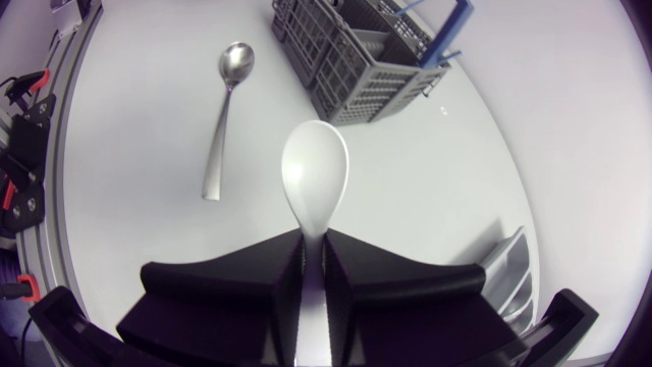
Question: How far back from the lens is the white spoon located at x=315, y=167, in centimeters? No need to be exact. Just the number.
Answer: 10

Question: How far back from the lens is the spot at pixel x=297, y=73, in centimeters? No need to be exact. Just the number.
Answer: 30

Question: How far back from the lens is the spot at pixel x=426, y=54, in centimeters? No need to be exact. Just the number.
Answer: 19

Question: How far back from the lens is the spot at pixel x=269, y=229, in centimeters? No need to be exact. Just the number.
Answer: 22

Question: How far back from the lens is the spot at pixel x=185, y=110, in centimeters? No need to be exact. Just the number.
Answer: 23

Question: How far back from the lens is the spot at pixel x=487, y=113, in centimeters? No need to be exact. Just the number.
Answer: 49

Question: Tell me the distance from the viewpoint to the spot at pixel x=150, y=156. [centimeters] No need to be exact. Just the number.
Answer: 20

